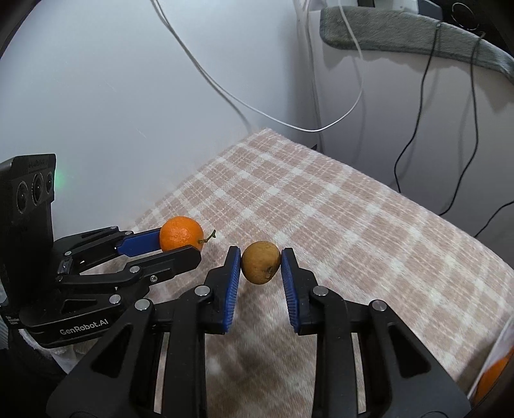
In Hebrew reading order, which of the tangerine seen at (180, 236) or the small brown-yellow fruit seen at (261, 262) would be read last?

The tangerine

Is it accurate to tell a viewer of this photo that the tangerine seen at (180, 236) sits on the right side of the small brown-yellow fruit seen at (261, 262)?

No

A hand reaching in from which edge of the photo is less likely to knock the cloth seen at (353, 231), left or right?

Left

